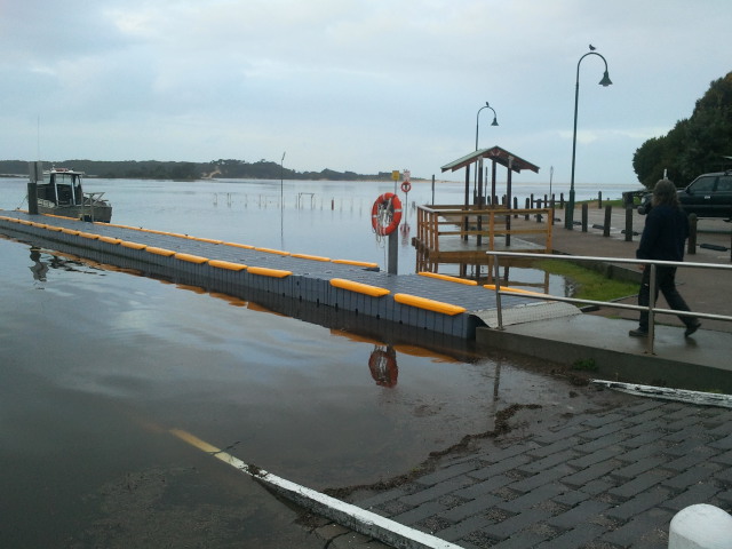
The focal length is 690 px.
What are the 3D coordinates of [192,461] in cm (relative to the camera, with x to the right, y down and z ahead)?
(-128, 138, 511)

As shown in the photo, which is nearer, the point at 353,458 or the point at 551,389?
the point at 353,458

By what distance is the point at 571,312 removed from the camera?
9.28 metres

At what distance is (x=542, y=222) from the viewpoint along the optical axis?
1244 inches

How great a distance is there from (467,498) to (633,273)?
1017cm

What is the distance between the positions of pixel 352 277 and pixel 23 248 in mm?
14042

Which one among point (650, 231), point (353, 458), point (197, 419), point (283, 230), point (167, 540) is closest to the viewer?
point (167, 540)

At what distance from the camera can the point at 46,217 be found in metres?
30.7

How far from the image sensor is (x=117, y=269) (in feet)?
56.0

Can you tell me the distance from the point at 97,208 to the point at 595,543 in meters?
33.3

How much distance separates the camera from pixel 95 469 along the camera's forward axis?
4980 millimetres

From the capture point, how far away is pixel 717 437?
4.93 meters

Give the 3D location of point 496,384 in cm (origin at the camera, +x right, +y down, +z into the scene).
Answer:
(134, 113, 710)

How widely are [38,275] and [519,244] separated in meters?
13.5

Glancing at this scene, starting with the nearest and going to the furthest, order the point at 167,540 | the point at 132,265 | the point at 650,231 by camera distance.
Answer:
1. the point at 167,540
2. the point at 650,231
3. the point at 132,265

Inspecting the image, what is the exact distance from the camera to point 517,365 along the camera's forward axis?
7773 millimetres

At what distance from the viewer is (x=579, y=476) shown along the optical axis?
435cm

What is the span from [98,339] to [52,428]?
3.59 meters

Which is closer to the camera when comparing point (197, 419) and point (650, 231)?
point (197, 419)

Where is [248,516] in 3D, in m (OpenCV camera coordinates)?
(-0.71, 1.46, 4.19)

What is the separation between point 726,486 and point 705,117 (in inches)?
1612

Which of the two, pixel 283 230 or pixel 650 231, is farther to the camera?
pixel 283 230

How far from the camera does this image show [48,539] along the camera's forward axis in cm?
400
